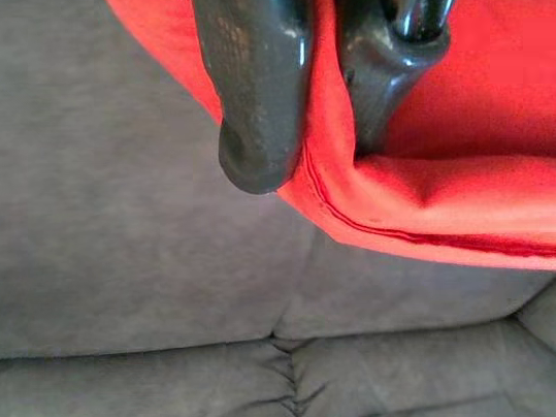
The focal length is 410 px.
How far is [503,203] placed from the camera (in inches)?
2.84

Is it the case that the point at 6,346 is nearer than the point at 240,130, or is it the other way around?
the point at 240,130

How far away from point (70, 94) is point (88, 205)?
0.109m

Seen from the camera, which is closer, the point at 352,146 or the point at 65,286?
the point at 352,146

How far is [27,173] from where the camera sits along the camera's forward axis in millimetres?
357

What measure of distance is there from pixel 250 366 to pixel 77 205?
401 mm

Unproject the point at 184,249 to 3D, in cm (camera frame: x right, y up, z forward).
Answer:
(-10.3, -4.5, 45.7)

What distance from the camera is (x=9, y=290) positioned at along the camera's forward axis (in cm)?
45.7

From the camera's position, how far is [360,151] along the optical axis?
0.068 metres

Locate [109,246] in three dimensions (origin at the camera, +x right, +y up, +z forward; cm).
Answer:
(-17.4, -3.9, 43.1)

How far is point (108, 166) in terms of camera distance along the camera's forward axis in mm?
368

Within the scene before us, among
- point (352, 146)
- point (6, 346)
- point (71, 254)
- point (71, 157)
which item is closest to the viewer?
point (352, 146)

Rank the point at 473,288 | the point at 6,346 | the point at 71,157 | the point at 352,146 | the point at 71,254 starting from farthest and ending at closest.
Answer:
the point at 473,288 → the point at 6,346 → the point at 71,254 → the point at 71,157 → the point at 352,146

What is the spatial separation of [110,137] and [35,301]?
0.248 metres

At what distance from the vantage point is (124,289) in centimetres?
48.7

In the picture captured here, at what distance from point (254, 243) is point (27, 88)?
0.268m

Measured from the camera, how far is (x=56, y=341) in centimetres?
54.6

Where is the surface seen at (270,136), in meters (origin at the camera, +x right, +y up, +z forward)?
(-0.001, 0.011, 0.065)

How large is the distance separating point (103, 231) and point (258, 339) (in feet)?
1.184

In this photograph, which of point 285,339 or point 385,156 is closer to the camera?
point 385,156

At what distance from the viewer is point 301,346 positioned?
27.98 inches

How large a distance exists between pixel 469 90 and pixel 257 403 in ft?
2.123

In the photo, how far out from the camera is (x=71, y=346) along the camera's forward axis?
0.561 m
